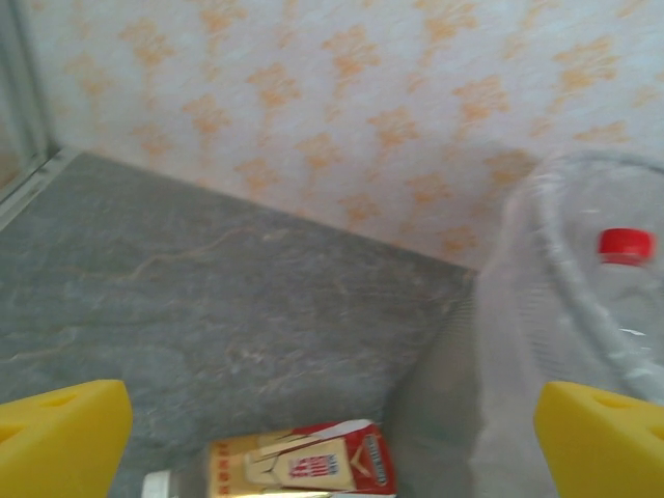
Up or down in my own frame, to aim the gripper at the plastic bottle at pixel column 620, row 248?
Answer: down
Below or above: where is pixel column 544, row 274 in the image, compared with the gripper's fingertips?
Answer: Above.
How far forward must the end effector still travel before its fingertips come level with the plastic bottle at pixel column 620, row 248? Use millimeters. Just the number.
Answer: 186
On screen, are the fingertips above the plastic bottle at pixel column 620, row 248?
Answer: No.
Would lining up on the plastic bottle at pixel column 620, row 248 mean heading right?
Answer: Yes.
